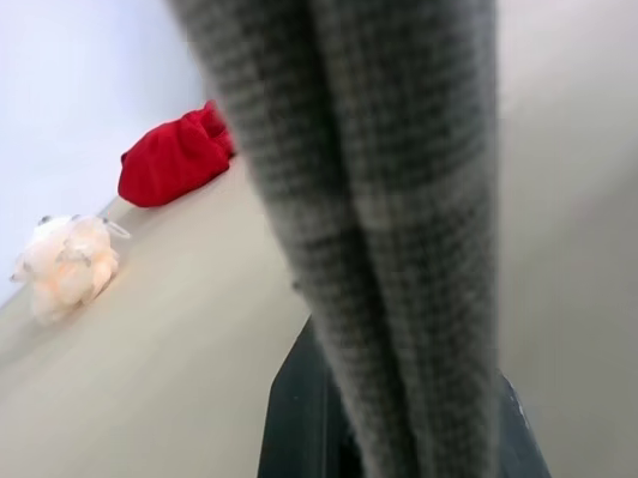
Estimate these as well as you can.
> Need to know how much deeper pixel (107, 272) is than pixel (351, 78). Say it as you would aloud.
thirty-seven centimetres
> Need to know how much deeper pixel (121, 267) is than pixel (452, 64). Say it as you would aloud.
forty-one centimetres
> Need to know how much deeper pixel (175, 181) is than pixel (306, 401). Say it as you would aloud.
forty-six centimetres
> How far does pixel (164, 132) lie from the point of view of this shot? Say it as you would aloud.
fifty-three centimetres
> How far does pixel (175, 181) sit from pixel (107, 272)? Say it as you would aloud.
fourteen centimetres
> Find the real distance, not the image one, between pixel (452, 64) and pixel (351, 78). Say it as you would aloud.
one centimetre
